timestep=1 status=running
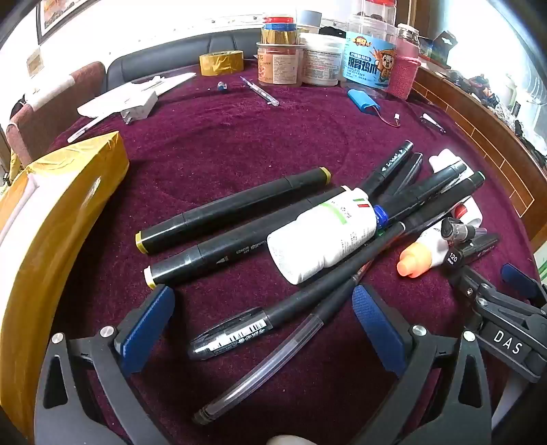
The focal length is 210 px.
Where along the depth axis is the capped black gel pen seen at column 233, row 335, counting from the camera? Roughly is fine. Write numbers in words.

Nine centimetres

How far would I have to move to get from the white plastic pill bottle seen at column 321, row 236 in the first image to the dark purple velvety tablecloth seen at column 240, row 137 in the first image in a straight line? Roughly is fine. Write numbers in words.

Fifteen centimetres

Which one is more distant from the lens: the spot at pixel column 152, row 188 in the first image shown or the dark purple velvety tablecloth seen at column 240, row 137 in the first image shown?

The dark purple velvety tablecloth seen at column 240, row 137 in the first image shown

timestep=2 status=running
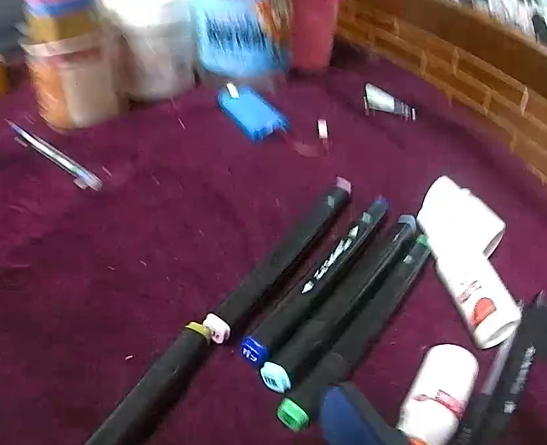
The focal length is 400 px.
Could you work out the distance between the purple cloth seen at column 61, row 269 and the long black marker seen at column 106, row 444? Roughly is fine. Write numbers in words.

Eleven centimetres

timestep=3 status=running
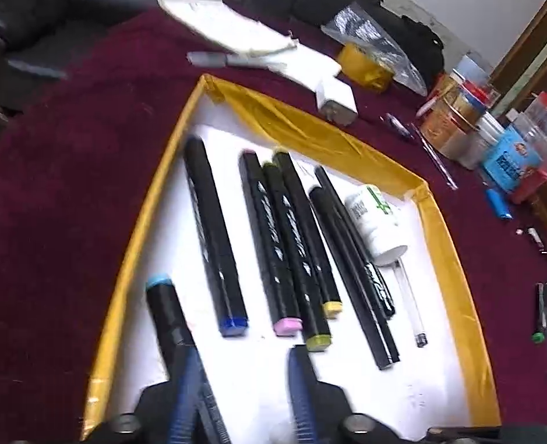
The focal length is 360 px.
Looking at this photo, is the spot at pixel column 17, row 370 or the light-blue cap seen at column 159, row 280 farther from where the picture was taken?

The light-blue cap seen at column 159, row 280

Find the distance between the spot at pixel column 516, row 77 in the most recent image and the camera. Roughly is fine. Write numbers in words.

One hundred forty-two centimetres

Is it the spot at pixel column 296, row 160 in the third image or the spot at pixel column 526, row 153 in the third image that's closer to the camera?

The spot at pixel column 296, row 160 in the third image

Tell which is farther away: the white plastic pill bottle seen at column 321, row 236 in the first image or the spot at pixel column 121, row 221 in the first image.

The spot at pixel column 121, row 221 in the first image

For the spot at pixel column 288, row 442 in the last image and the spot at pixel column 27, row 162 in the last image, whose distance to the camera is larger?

The spot at pixel column 27, row 162 in the last image

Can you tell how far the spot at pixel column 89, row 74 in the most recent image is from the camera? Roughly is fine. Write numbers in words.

Twenty-six centimetres

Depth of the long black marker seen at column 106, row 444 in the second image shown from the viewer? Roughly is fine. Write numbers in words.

Thirteen centimetres

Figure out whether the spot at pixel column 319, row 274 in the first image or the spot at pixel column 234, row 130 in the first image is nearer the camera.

The spot at pixel column 319, row 274 in the first image

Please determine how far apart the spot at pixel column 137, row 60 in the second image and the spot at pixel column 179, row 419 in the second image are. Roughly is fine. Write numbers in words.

Thirty-one centimetres

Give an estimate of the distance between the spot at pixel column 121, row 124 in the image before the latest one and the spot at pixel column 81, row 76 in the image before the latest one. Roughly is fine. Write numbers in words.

Six centimetres

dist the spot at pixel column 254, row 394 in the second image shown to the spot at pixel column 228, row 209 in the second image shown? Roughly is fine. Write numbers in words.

Twelve centimetres

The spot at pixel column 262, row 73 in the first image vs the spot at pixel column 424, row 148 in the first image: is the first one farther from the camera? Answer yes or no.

Yes

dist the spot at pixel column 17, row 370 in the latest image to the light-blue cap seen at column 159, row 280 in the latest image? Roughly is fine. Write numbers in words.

Eight centimetres

